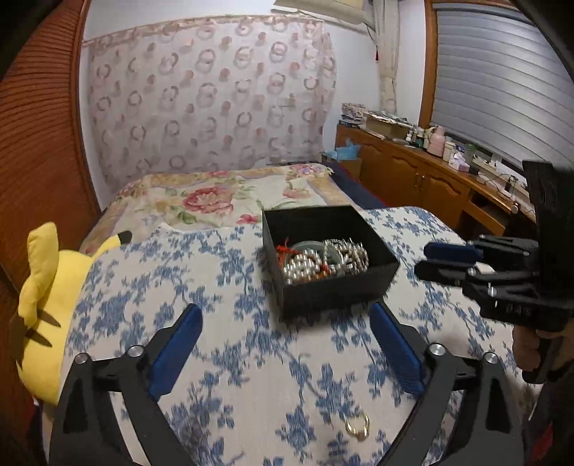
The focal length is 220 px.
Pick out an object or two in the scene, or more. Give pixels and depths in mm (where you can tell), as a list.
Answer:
- small gold ring [358, 427]
- yellow plush toy [46, 287]
- blue-flowered cloth [229, 287]: 251 mm
- floral bedspread [215, 201]: 1012 mm
- open black box [337, 287]: 205 mm

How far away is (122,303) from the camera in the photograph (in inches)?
8.26

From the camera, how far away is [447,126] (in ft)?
4.26

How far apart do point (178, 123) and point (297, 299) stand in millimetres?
1971

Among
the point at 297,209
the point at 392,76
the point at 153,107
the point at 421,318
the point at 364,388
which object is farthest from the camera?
the point at 392,76

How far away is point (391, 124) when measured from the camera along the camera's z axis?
4.650ft

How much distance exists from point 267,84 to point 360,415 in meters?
2.16

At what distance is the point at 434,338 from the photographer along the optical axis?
19.6 centimetres

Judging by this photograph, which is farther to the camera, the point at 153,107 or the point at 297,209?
the point at 153,107

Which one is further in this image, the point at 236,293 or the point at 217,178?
the point at 217,178

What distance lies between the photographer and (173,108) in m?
1.44

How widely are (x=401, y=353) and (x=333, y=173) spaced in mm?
1382

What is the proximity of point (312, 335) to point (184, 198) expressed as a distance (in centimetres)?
105.1

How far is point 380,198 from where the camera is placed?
1735 mm

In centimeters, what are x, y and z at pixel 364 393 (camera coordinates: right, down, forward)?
(7.0, 13.4, 15.6)

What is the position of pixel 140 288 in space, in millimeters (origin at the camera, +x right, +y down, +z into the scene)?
(-188, 56, 233)

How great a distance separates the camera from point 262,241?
1.014 feet

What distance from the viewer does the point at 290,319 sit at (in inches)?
8.71
